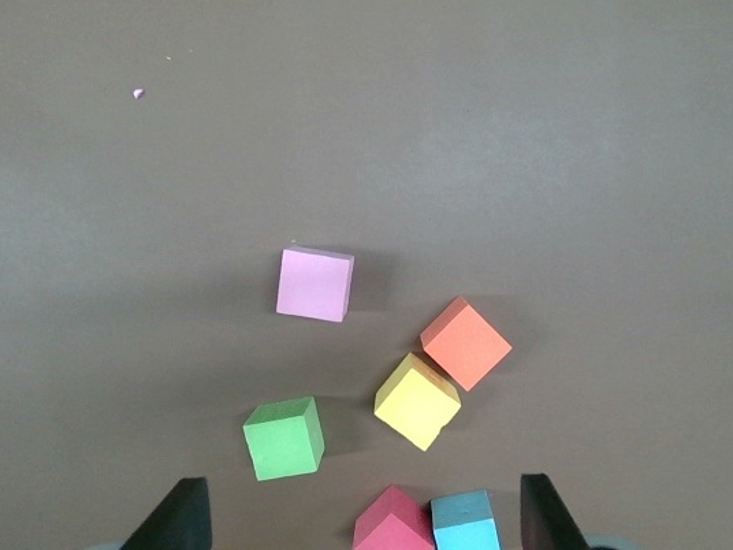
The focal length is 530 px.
If I poke the left side of the green block @ (283,430), as seen in the image, does it move closer to the bright pink block @ (393,541)?
Answer: Yes.
If the photo is rotated 90 degrees clockwise, which ends up farther left: the green block @ (283,430) or the bright pink block @ (393,541)?
Answer: The bright pink block.
If a laser dot intended for the orange block @ (460,341) fell on the green block @ (283,430), would the dot be off to the left or right of where it should be?
Answer: Left.
